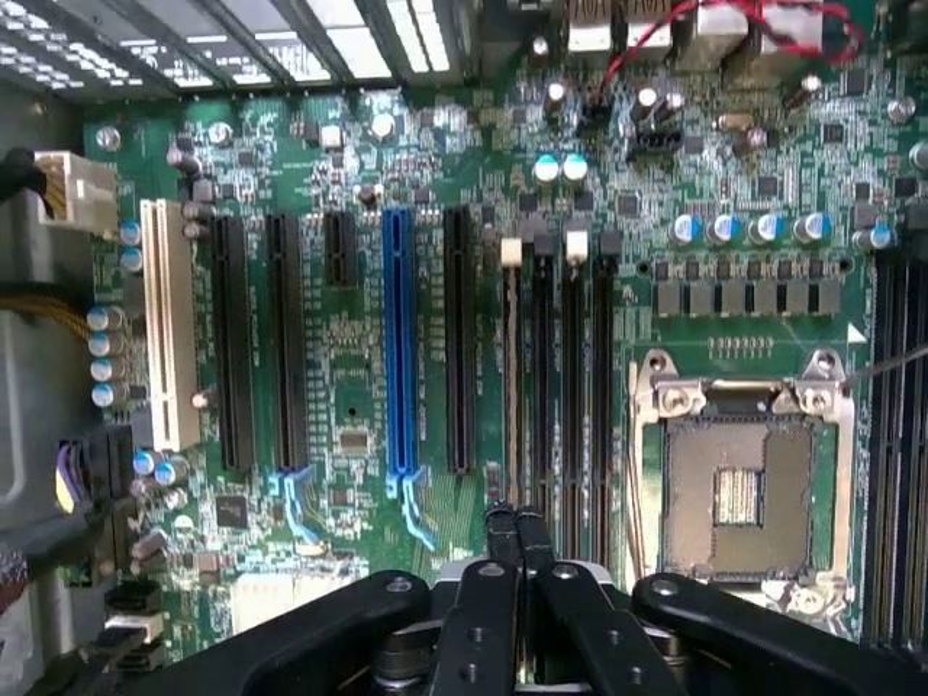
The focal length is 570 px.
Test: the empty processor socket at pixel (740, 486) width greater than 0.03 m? yes
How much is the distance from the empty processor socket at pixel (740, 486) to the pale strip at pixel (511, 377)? Around 0.088 m, point to point.
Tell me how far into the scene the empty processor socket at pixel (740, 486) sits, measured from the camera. Maybe 0.196 m.
